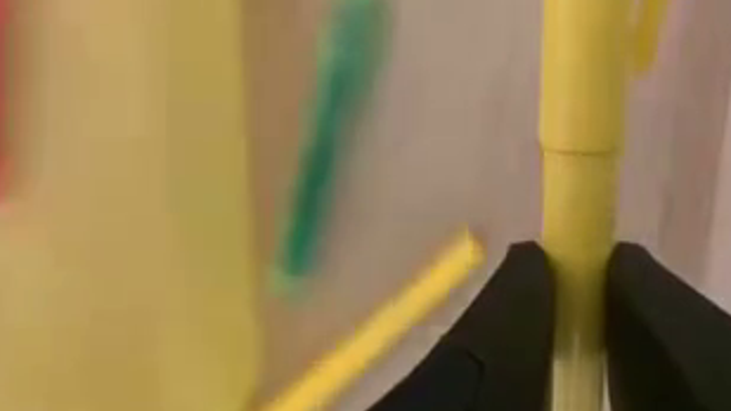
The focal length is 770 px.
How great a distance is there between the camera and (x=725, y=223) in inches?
7.65

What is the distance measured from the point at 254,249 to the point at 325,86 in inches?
1.93

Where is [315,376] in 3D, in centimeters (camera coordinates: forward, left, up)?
(21.7, 1.2, -4.6)

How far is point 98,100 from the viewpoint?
22.7cm

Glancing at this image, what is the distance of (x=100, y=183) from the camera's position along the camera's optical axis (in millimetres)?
229

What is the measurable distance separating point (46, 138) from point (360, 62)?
9.0 centimetres

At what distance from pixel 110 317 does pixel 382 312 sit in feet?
0.25

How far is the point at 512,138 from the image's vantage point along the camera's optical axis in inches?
8.04

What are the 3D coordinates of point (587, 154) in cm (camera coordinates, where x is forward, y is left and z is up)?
(9.3, -2.8, 0.6)

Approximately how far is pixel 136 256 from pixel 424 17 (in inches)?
4.08

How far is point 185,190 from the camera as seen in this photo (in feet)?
0.73

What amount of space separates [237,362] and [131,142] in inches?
2.66

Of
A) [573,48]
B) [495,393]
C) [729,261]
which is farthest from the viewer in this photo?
[729,261]

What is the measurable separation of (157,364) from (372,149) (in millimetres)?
85

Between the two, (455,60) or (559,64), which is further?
(455,60)

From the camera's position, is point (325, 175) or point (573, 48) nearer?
point (573, 48)

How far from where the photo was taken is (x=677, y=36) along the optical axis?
19.3 centimetres

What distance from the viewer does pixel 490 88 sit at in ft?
0.67

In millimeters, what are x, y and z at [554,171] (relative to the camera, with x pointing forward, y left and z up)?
(96, -24, 4)

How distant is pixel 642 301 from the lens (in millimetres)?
81

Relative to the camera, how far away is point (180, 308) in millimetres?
227

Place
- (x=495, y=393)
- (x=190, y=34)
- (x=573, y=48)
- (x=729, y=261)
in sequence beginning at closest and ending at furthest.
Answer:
(x=495, y=393), (x=573, y=48), (x=729, y=261), (x=190, y=34)

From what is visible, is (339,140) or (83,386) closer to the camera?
(339,140)
